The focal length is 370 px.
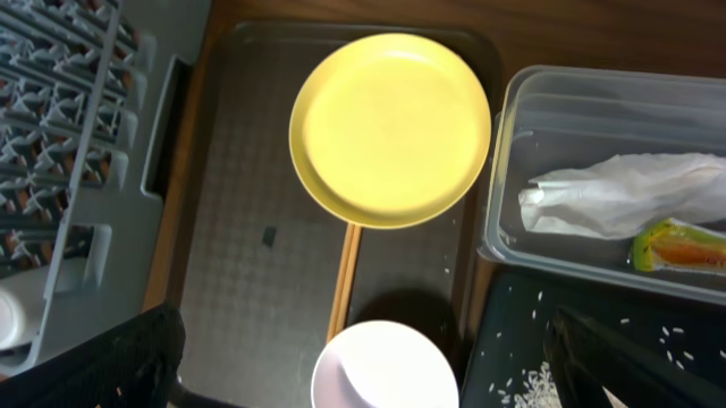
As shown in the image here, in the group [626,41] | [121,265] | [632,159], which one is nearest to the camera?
[632,159]

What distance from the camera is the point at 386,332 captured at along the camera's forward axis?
1.032 ft

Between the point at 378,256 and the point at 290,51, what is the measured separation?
23.3cm

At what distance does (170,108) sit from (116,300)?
0.206 meters

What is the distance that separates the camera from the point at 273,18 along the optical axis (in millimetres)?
397

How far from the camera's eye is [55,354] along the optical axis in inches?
12.36

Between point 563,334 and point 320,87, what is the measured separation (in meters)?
0.330

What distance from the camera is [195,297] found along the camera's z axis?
38.3 cm

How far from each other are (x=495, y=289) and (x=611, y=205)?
117 millimetres

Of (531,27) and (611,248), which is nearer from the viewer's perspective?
(611,248)

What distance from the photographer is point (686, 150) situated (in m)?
0.310

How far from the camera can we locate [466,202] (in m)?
0.340

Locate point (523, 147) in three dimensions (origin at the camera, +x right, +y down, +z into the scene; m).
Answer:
(0.149, -0.050, 0.333)

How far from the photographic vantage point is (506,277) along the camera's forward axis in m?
0.328

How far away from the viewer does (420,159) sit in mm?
351

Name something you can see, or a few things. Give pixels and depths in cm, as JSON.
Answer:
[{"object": "napkin", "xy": [624, 193], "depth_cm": 29.4}, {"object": "tub", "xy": [505, 170], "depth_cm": 26.9}, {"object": "plate", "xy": [388, 127], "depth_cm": 36.0}, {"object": "white bowl", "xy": [386, 368], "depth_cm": 33.7}]

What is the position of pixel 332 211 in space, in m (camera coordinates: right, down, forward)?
(-0.025, 0.008, 0.348)

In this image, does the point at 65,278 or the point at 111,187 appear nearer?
the point at 65,278
